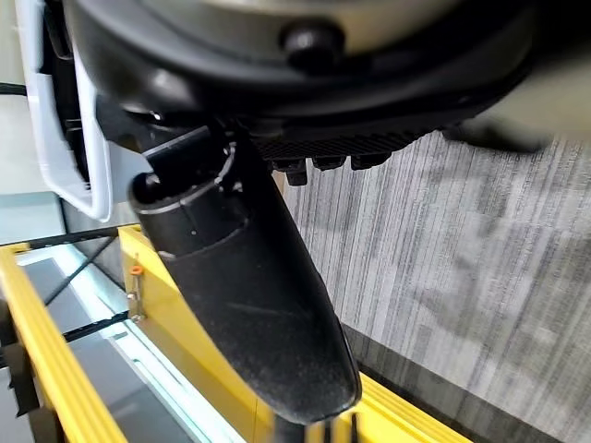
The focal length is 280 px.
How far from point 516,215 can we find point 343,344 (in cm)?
58.2

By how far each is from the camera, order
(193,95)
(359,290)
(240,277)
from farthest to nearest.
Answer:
(359,290) → (240,277) → (193,95)

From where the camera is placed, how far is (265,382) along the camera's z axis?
0.086m

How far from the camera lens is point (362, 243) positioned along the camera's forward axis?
0.749 metres

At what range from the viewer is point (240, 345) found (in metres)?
0.081

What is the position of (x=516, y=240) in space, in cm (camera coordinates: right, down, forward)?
(42.1, 1.8, 52.4)

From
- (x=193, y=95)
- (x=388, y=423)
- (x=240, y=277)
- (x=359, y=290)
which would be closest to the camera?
(x=193, y=95)

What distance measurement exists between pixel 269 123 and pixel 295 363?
70mm

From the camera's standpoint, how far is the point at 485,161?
0.532 metres

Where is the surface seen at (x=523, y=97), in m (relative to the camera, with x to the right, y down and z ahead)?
(0.060, -0.035, 0.072)

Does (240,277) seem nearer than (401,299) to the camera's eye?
Yes

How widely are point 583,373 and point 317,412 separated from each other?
67.9 centimetres

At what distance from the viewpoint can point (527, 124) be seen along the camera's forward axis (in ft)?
0.271

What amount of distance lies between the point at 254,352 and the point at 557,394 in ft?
2.414

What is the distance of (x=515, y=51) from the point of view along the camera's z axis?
0.163 ft

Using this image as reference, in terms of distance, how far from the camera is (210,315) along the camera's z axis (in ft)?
0.248

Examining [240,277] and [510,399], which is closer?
[240,277]

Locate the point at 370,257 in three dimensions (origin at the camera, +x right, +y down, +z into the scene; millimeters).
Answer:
(204, 70, 742)

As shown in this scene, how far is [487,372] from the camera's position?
1.974 ft

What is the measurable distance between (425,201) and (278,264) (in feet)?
2.058

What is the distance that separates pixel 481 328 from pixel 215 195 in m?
0.710

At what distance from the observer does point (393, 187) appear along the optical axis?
0.663m

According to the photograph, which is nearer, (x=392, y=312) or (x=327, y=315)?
(x=327, y=315)
